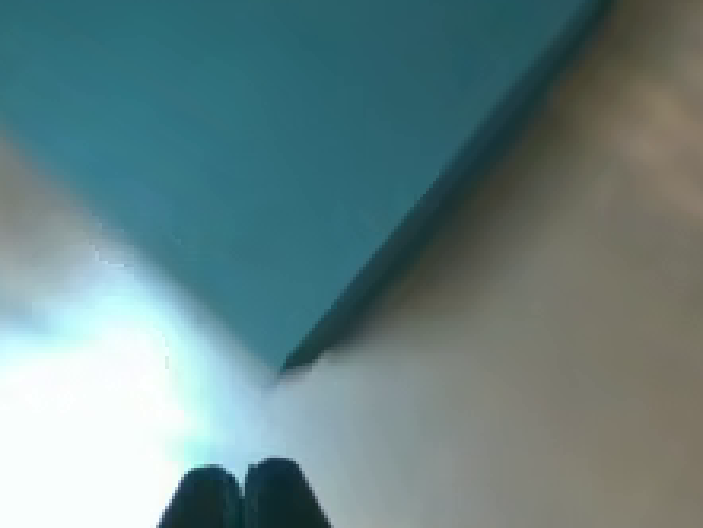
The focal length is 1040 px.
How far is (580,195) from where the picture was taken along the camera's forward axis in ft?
1.342

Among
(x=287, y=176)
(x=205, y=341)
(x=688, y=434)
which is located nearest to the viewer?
(x=287, y=176)

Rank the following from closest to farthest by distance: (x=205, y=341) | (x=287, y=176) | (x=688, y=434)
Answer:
(x=287, y=176) → (x=688, y=434) → (x=205, y=341)

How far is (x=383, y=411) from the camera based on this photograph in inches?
16.39

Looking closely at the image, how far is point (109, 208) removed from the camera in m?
0.342

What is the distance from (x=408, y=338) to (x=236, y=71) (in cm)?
13.5

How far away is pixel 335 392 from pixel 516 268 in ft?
0.282

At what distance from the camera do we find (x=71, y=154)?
0.344 m

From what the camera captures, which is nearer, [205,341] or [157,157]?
[157,157]

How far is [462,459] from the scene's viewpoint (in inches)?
16.19

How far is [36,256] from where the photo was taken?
1.444ft

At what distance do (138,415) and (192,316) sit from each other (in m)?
0.047

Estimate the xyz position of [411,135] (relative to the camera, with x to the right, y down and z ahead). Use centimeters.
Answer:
(1.8, -4.1, 32.9)

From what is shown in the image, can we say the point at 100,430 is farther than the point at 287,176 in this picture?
Yes

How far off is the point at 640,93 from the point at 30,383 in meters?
0.277

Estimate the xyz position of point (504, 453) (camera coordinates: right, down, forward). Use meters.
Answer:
(0.056, 0.071, 0.409)

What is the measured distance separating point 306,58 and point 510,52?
0.212 ft

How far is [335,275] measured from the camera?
12.99 inches

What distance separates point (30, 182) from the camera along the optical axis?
0.442 metres

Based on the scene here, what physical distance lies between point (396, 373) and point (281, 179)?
0.115 meters

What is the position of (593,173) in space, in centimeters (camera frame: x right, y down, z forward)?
(9.1, -3.6, 40.9)

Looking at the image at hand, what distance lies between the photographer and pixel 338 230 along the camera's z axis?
1.085 feet

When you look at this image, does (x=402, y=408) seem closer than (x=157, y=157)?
No
